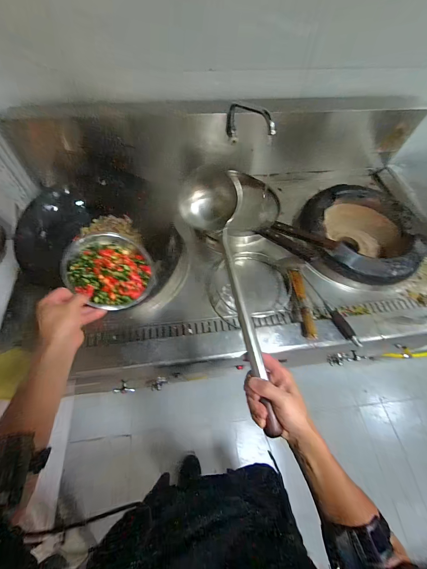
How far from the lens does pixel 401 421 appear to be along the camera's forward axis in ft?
3.867

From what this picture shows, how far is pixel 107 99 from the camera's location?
985 mm

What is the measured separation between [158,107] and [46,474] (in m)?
1.464

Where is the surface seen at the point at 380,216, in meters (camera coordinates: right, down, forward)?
(0.591, -0.243, 0.901)

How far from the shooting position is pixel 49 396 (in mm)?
343

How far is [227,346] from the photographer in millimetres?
670

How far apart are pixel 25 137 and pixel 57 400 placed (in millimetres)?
923

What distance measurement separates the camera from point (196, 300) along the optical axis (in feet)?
2.587

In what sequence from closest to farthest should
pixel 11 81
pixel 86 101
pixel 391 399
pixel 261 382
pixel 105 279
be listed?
pixel 261 382 < pixel 105 279 < pixel 11 81 < pixel 86 101 < pixel 391 399

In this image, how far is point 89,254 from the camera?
47.0cm

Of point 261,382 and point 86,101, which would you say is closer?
point 261,382

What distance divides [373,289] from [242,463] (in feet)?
2.873

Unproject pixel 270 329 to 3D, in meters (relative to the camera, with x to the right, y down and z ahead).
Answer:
(0.154, 0.122, 0.695)

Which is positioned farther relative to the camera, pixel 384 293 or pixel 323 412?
pixel 323 412

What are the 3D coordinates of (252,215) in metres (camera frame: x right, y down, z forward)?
(0.136, -0.246, 0.891)

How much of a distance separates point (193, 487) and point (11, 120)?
1.169 m

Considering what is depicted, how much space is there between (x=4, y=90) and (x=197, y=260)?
30.24 inches

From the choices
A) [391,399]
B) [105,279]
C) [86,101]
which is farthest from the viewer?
[391,399]

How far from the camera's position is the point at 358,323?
0.665 metres

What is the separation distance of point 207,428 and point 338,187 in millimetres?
1166

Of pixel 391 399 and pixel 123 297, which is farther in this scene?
pixel 391 399

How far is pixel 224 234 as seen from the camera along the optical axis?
47.9cm

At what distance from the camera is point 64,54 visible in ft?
2.606
